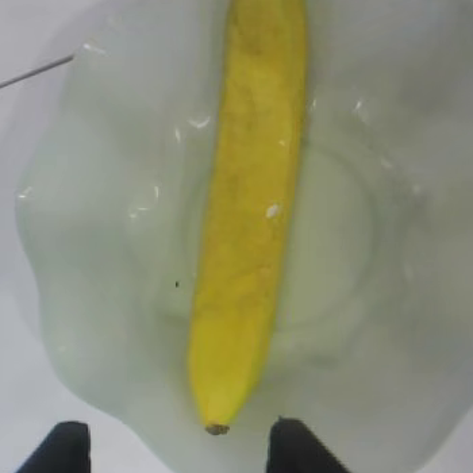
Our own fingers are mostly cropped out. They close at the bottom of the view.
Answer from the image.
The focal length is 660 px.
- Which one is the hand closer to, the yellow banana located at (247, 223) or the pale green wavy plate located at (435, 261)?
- the yellow banana
